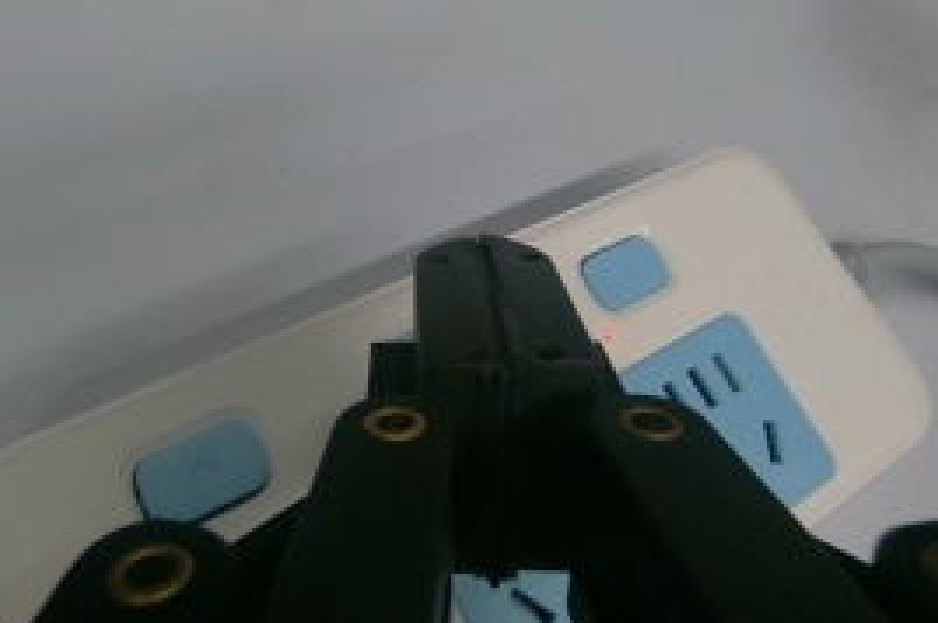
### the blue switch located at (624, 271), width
Around 1.1 cm across.

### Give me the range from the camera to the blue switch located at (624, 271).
It's about 14.5 cm away.

